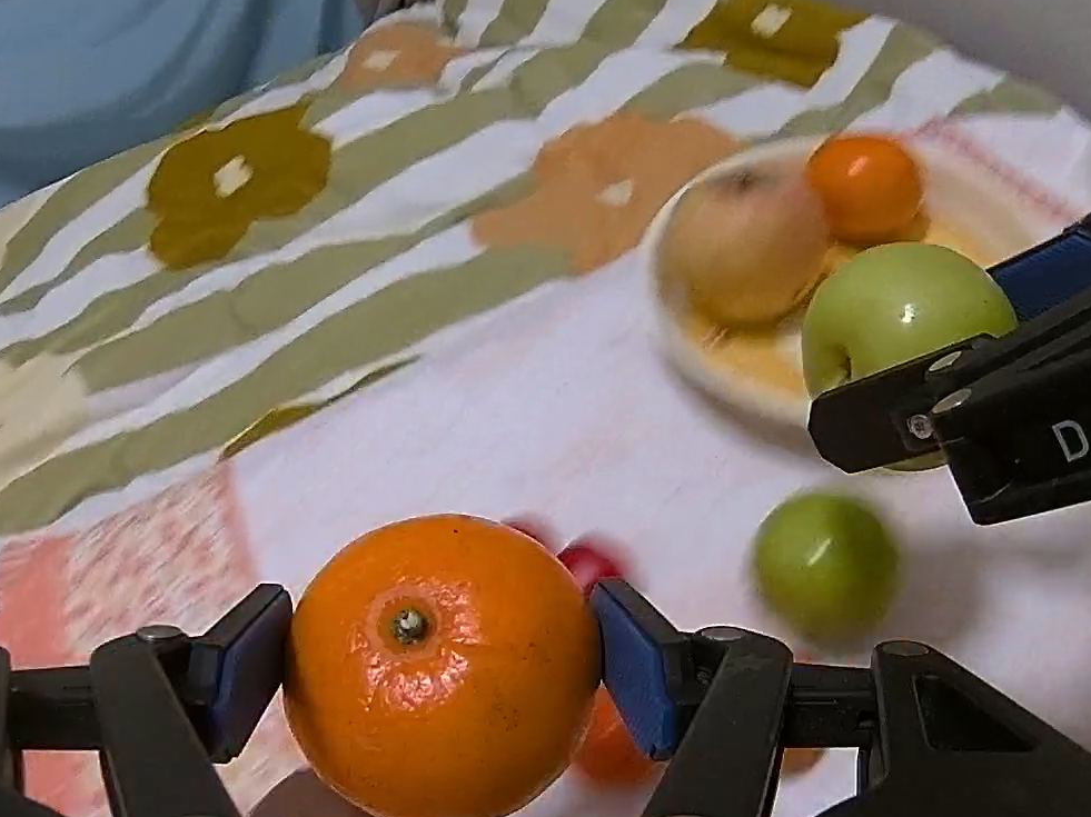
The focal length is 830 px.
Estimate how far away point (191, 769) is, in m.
0.072
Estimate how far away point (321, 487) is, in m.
0.382
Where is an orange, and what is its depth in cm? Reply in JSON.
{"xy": [440, 666], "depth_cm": 12.2}
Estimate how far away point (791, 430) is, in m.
0.319
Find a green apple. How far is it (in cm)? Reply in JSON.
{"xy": [823, 550], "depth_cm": 23.4}
